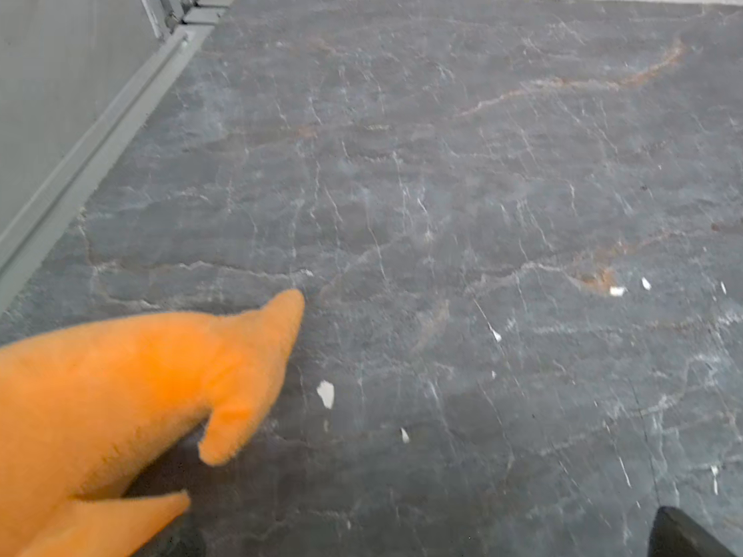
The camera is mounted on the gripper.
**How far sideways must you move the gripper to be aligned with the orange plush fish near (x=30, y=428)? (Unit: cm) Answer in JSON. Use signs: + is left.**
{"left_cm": 10.2}

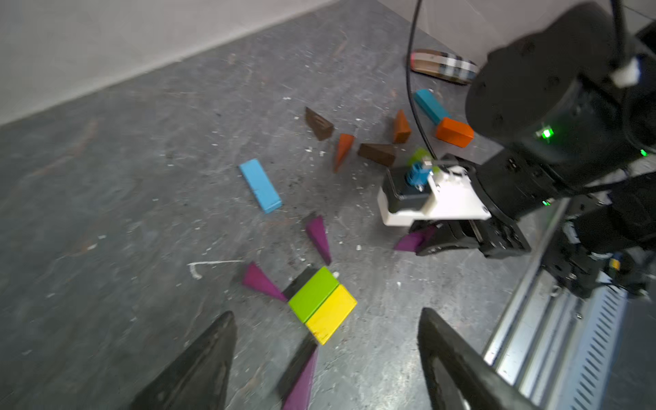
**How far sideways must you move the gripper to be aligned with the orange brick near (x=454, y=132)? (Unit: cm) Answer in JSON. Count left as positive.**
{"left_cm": -24.4}

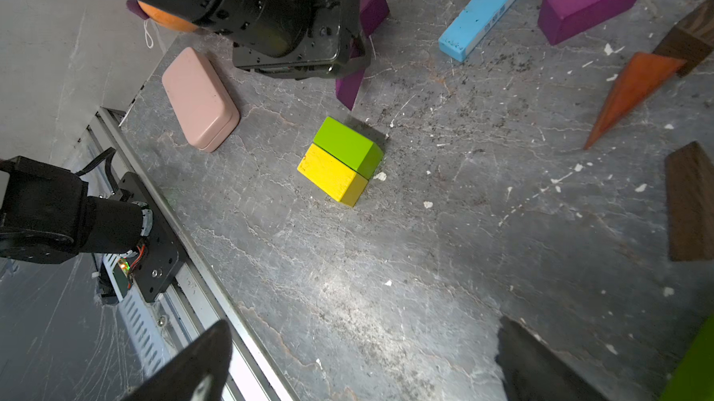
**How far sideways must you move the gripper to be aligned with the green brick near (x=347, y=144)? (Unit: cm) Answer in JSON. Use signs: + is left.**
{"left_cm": 2.3}

